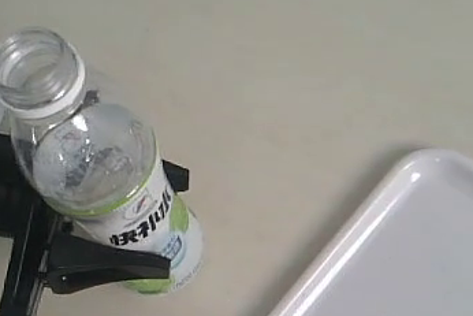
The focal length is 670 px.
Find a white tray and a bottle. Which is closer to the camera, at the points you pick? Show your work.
White tray: pixel (450, 255), depth ≈ 43.6 cm
Bottle: pixel (85, 152), depth ≈ 29.3 cm
Depths: 29.3 < 43.6
Closer: bottle
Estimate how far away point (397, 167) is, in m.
0.459
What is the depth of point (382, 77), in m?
0.499
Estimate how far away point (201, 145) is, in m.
0.521
